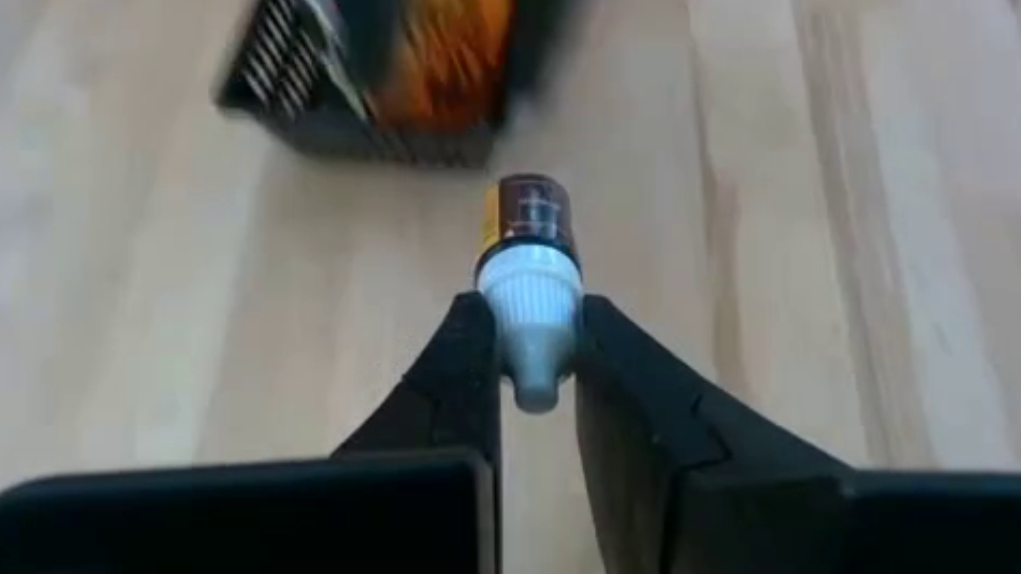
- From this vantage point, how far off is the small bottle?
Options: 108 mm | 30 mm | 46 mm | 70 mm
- 108 mm
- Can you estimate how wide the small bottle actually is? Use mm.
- 15 mm.
